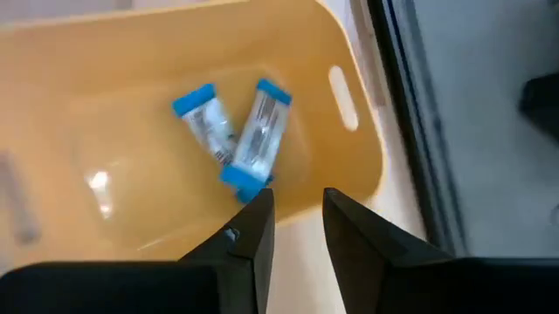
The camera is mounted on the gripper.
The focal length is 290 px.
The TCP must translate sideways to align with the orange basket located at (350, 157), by 1.7 in right.
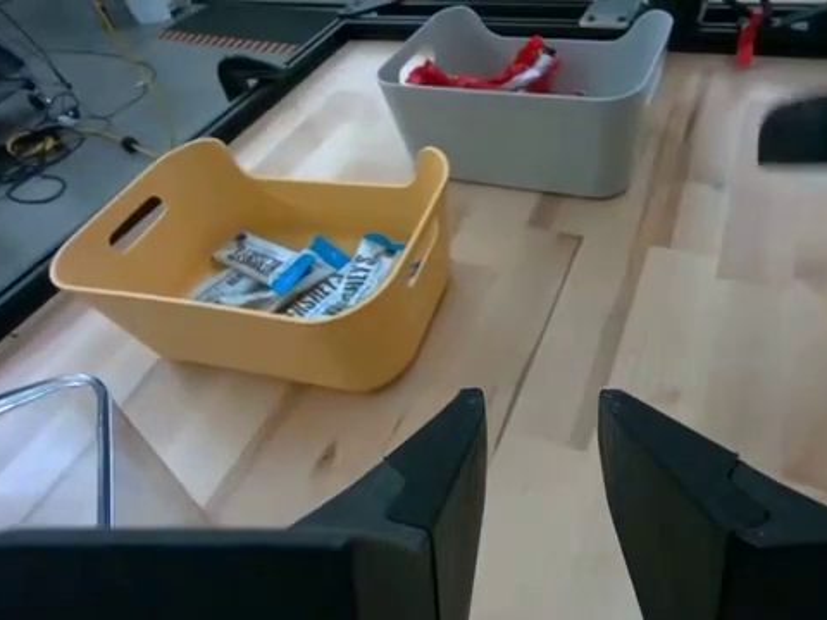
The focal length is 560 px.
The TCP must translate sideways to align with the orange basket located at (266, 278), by 6.2 in left.
